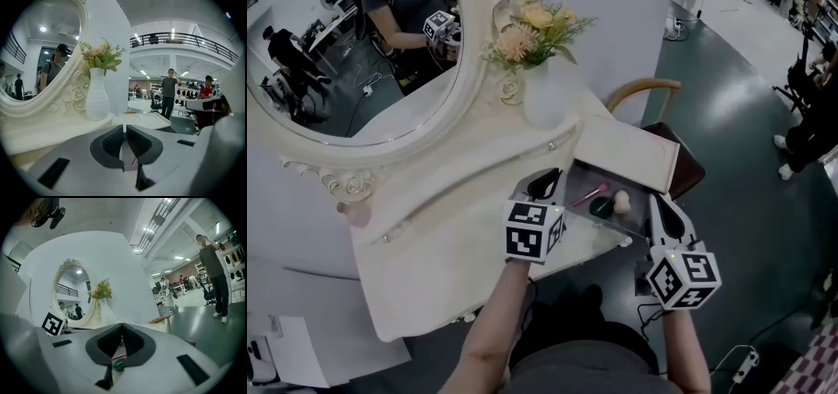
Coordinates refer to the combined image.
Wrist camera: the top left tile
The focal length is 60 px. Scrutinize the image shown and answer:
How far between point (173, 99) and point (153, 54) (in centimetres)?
185.0

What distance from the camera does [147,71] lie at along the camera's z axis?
159.56 inches

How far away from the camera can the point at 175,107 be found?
1.893 meters

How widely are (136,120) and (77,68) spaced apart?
356mm

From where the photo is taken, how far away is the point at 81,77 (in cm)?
22.0

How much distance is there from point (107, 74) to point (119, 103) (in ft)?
0.994

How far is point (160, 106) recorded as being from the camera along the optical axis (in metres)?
2.475

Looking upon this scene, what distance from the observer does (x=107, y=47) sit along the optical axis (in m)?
0.169

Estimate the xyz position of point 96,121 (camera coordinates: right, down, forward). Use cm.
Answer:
(-10.1, 9.6, 20.3)

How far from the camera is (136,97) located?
4706mm

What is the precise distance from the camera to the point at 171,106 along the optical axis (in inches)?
53.32

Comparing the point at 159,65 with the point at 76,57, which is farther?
the point at 159,65

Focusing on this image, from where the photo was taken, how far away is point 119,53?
0.215m

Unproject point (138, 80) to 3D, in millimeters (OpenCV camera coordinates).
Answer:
(1323, -1437, 4888)

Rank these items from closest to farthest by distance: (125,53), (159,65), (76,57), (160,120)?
(76,57) < (160,120) < (125,53) < (159,65)

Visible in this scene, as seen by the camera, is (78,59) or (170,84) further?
(170,84)

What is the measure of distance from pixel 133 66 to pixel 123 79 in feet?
12.461
